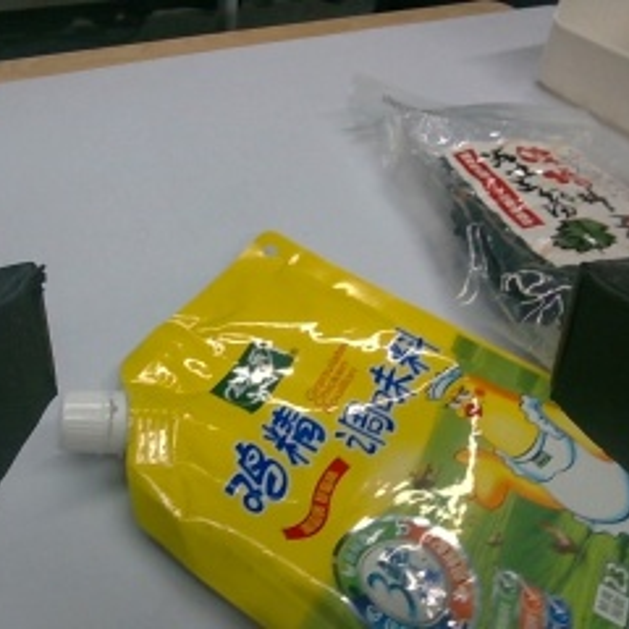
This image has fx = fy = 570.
The white cap at x=95, y=410 is fixed in place; which horizontal direction should the yellow pouch be shifted to reach it?

left

Is the white cap at x=95, y=410 wider than what fits between fingers that open to 1 cm? True or false?

true

